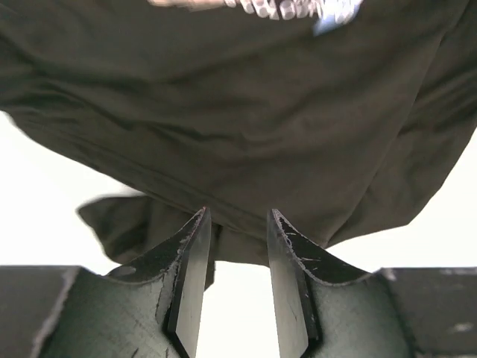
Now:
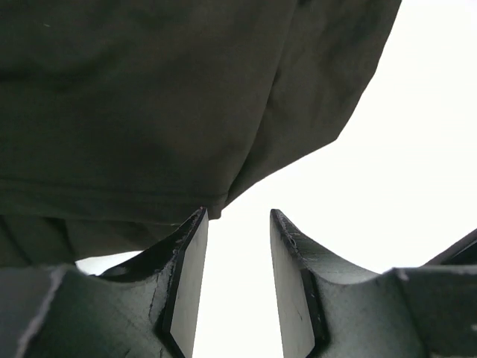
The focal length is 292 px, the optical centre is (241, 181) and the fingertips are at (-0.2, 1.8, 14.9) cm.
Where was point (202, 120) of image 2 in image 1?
[324, 190]
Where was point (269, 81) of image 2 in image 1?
[371, 176]
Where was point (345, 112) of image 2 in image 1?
[416, 209]
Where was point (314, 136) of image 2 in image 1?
[393, 218]
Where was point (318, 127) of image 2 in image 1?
[397, 214]
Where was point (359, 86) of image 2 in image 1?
[429, 193]
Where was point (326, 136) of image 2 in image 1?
[401, 220]
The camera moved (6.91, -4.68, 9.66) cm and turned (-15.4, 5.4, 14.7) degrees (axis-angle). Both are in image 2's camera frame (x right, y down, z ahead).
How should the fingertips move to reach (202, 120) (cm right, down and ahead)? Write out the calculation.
Match in image 1: (324, 190)
Lens distortion: small
Without the rotation = (324, 190) rotated by (15.4, -5.4, -14.7) degrees = (287, 93)
Disparity in x = 287 − 202 = 85 px
Pixels from centre = 287 − 241 = 46 px
Depth = (focal length × move right − pixels from centre × move ahead) / disparity = (292 × 6.91 − 46 × 9.66) / 85 = (2017.72 − 444.36) / 85 = 1573.36 / 85 = 18.5 cm
Right of the camera = (x − centre x) × depth / focal length = (202 − 241) × 18.5 / 292 = -2.5 cm
Down from the camera = (y − centre y) × depth / focal length = (120 − 181) × 18.5 / 292 = -3.9 cm
From the fingertips = (right, down, depth) − fingertips = (-2.5, -3.9, 18.5) − (-0.2, 1.8, 14.9) = (-2.3, -5.7, 3.6) cm
If I closed now, would that point be between the fingertips? no
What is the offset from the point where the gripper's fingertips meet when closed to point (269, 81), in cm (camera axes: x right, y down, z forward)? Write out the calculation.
Match in image 1: (371, 176)
Lens distortion: small
Without the rotation = (371, 176) rotated by (15.4, -5.4, -14.7) degrees = (330, 67)
Disparity in x = 330 − 269 = 61 px
Pixels from centre = 330 − 241 = 89 px
Depth = (focal length × move right − pixels from centre × move ahead) / disparity = (292 × 6.91 − 89 × 9.66) / 61 = (2017.72 − 859.74) / 61 = 1157.98 / 61 = 19.0 cm
Right of the camera = (x − centre x) × depth / focal length = (269 − 241) × 19.0 / 292 = 1.8 cm
Down from the camera = (y − centre y) × depth / focal length = (81 − 181) × 19.0 / 292 = -6.5 cm
From the fingertips = (right, down, depth) − fingertips = (1.8, -6.5, 19.0) − (-0.2, 1.8, 14.9) = (2.0, -8.3, 4.1) cm
If I closed now, would that point be between the fingertips? no
